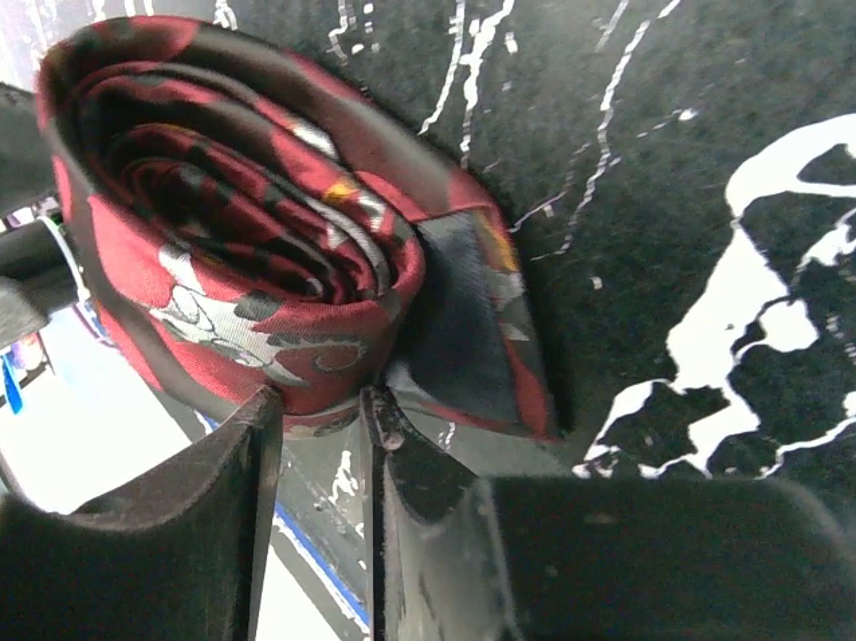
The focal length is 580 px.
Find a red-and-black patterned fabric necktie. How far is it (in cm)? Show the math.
Position in the image: (298, 254)
Edge pixels: (68, 224), (506, 229)
Apparent size = sqrt((506 - 68)^2 + (229 - 224)^2) = 438 px
Actual size: about 9.7 cm
Depth = focal length * actual size / apparent size = 580 * 9.7 / 438 = 12.8 cm
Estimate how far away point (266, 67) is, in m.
0.138
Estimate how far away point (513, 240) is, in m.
0.122
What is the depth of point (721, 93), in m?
0.083
